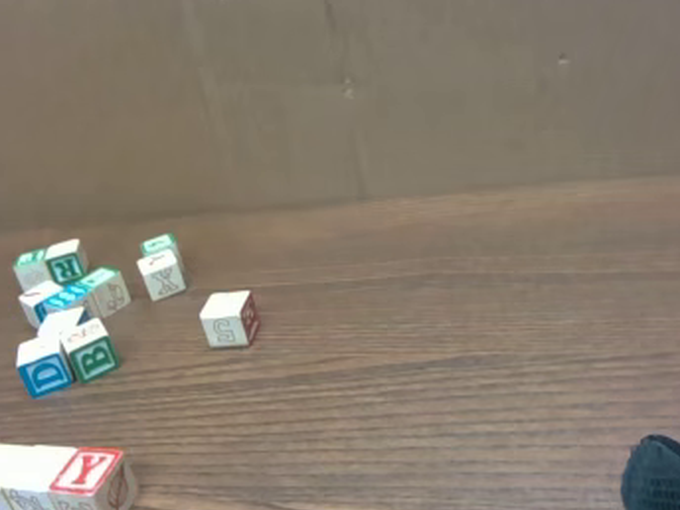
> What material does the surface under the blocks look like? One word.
Wood
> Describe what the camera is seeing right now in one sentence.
Several white alphabet blocks with coloured and outlined letters sit on a brown wood-grain surface, mostly on the left, with a plain greyish-brown wall behind and a dark object at the bottom-right edge.
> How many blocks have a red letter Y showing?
Just one block shows a red Y.
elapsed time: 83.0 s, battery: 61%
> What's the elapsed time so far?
The elapsed time is 83.0 s.
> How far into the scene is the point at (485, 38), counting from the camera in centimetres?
55.0 centimeters.
